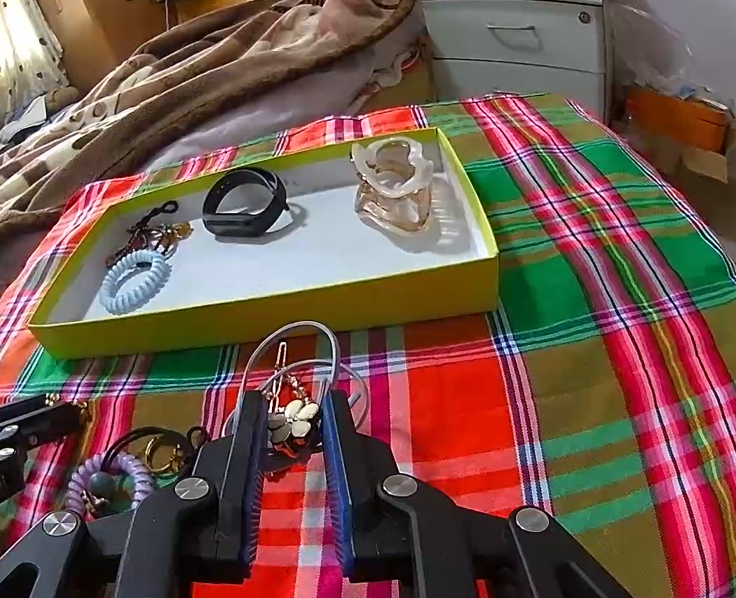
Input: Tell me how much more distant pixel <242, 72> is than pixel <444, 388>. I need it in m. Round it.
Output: 0.46 m farther.
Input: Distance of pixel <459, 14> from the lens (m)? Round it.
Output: It's roughly 0.73 m from the lens.
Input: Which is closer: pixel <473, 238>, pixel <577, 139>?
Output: Pixel <473, 238> is closer.
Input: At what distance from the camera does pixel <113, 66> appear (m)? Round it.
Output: About 1.54 m.
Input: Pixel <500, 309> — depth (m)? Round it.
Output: Close to 0.21 m.
